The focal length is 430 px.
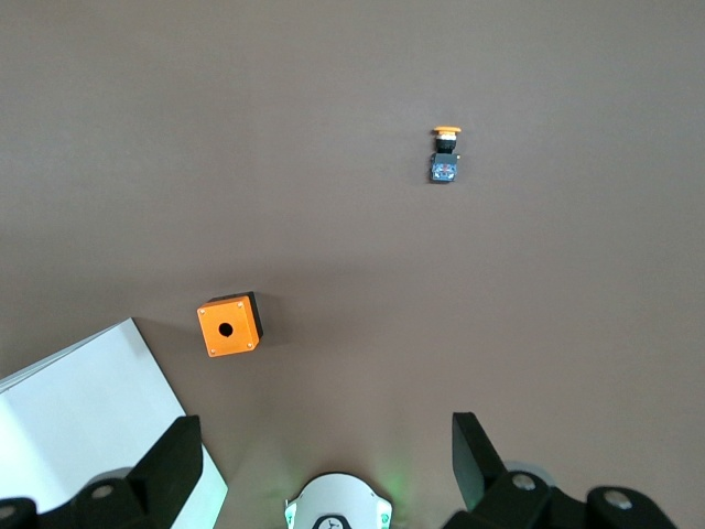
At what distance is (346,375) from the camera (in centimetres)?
71.4

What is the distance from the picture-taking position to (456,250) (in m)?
0.667

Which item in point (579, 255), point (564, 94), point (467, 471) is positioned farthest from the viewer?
point (579, 255)

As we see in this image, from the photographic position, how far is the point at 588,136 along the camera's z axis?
627mm

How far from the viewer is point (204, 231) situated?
67.2 centimetres

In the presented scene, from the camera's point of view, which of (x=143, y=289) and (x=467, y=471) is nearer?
(x=467, y=471)

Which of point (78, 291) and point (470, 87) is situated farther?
point (78, 291)

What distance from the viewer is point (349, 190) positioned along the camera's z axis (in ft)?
2.144

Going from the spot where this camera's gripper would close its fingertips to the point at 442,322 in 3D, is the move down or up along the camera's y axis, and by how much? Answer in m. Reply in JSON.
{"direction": "down", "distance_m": 0.031}

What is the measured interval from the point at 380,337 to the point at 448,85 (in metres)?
0.401

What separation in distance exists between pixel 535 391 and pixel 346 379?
31.8 cm

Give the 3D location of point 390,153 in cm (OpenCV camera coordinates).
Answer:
(5.3, -16.9, 64.1)

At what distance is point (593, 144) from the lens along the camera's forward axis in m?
0.630

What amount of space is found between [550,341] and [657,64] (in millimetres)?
436

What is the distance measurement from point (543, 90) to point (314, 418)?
63.2 centimetres

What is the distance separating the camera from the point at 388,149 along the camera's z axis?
25.19 inches

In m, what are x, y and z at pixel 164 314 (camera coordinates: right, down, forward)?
(-0.314, 0.080, 0.700)

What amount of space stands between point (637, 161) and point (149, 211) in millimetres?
751

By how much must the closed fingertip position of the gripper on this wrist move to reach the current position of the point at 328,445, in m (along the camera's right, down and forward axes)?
(-0.035, 0.254, 0.578)

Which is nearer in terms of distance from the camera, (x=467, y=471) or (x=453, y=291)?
(x=467, y=471)

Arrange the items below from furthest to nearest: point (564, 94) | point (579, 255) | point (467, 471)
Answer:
1. point (579, 255)
2. point (564, 94)
3. point (467, 471)

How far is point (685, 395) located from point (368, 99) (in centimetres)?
70.8

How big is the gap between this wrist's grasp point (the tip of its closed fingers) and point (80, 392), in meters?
0.504

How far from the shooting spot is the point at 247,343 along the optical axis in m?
0.640

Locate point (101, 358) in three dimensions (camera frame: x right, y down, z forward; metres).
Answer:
(-0.354, 0.130, 0.592)

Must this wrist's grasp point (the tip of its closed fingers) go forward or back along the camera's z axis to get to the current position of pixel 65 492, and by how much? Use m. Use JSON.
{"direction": "forward", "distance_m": 0.288}

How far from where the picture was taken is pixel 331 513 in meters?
0.676
